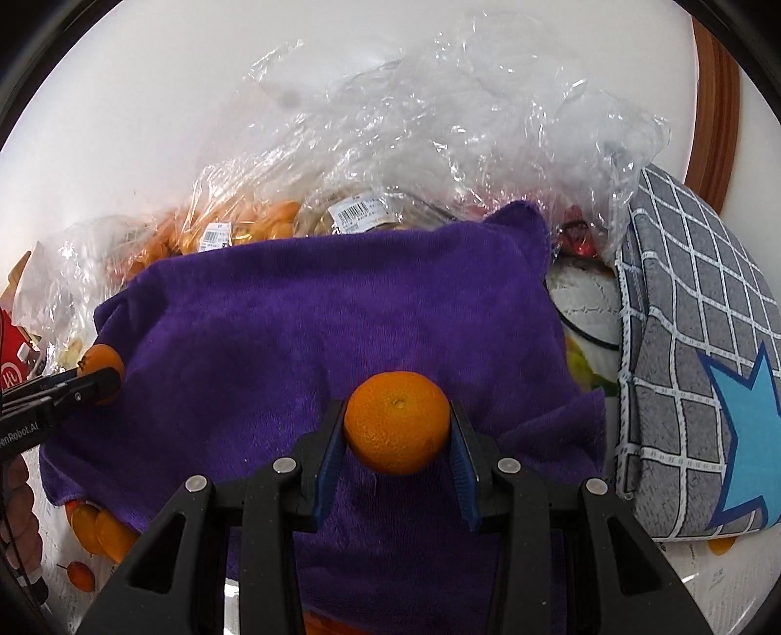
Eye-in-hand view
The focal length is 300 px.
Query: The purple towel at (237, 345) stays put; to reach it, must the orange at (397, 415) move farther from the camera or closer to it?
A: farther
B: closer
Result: A
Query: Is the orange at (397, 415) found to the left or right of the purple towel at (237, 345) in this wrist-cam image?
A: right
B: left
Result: A
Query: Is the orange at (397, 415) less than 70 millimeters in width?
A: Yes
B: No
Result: A
